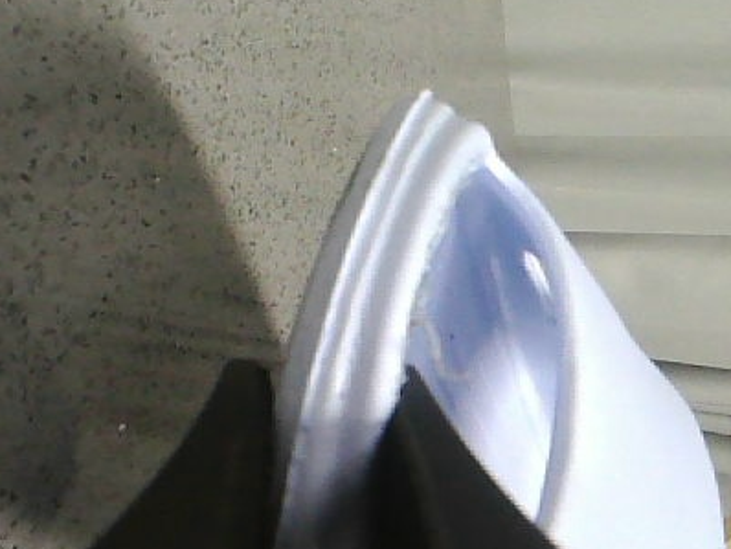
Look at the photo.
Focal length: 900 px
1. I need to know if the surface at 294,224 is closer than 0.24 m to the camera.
nope
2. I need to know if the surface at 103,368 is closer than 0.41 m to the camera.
yep
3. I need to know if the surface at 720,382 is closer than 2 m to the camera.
yep
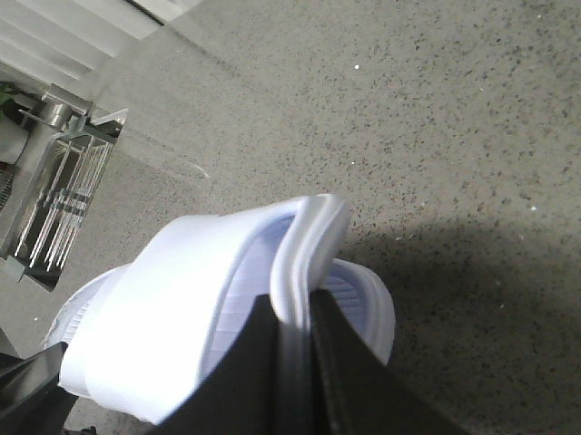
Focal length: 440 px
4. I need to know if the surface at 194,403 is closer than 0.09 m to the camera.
yep
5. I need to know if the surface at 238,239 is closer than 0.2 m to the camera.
yep
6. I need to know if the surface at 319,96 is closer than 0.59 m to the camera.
yep
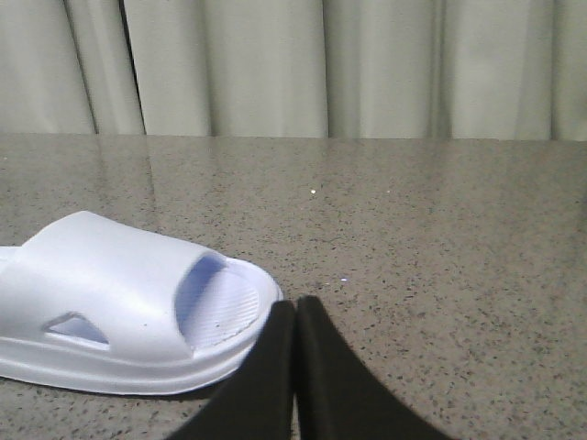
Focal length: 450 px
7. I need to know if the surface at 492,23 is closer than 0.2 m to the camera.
nope
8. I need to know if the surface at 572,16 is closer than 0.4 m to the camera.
nope
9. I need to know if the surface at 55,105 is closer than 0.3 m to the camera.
nope
